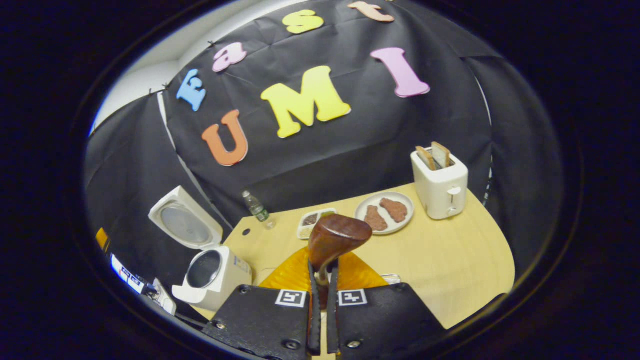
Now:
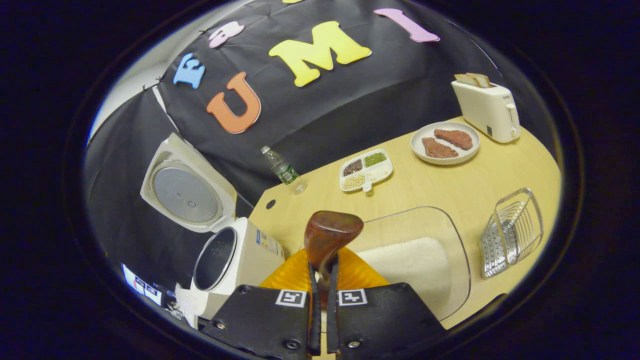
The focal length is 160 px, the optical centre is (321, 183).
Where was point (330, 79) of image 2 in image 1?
[308, 135]
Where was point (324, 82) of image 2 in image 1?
[303, 137]
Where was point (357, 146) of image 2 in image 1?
[322, 195]
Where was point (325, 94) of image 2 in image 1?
[302, 148]
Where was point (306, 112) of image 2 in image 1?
[284, 162]
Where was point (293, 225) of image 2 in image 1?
[260, 253]
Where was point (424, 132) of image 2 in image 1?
[372, 199]
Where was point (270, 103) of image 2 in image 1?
[256, 146]
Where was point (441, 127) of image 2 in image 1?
[388, 197]
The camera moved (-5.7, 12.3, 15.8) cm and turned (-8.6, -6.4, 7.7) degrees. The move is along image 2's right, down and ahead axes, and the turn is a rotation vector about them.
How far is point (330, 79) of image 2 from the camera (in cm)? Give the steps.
Match in image 1: (308, 135)
Lens distortion: too large to triangulate
Estimated depth ≈ 51.3 cm
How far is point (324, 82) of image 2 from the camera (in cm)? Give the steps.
Match in image 1: (303, 137)
Lens distortion: too large to triangulate
Estimated depth ≈ 52.6 cm
